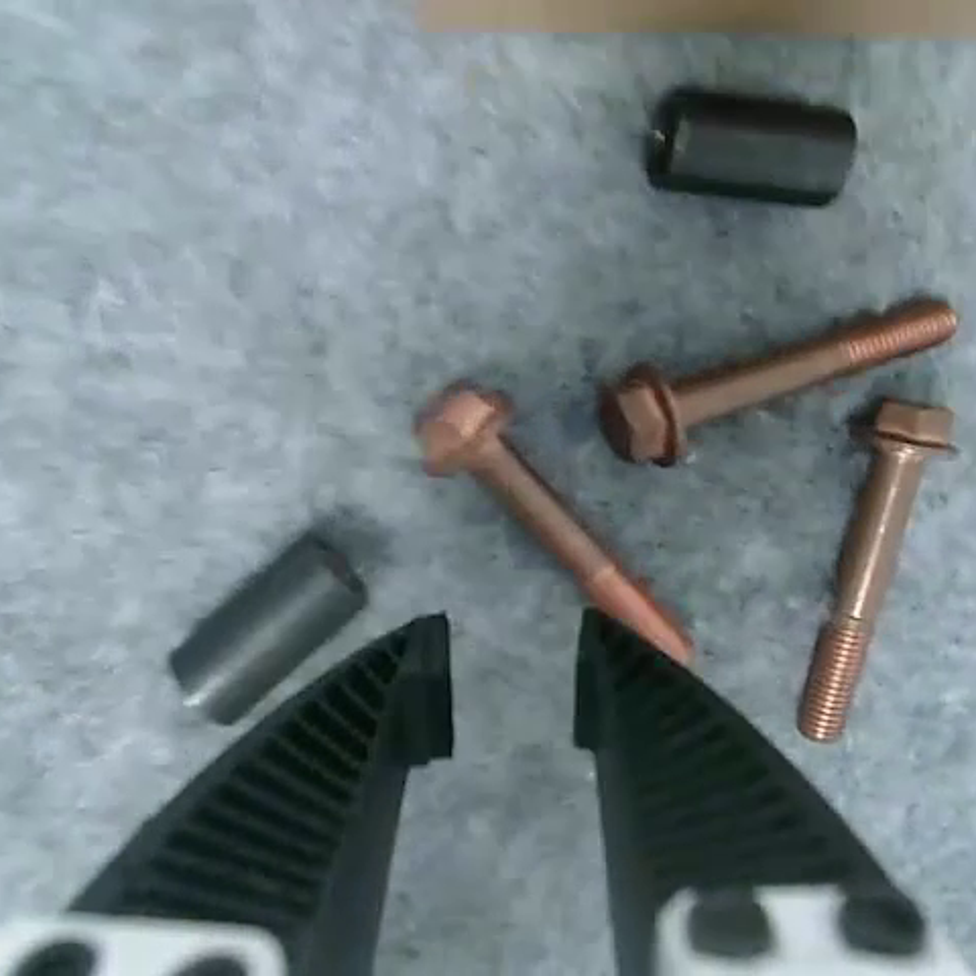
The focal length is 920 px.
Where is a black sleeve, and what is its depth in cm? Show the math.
Location: (265, 627)
Endpoints: (184, 700), (346, 559)
Size in the image = √((346 - 184)² + (700 - 559)²) = 215 px
True size ≈ 3.7 cm
Depth = focal length × true size / size in the image = 920 × 3.7 / 215 = 15.8 cm
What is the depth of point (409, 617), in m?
0.182
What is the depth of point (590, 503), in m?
0.185
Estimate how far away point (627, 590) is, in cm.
18.1
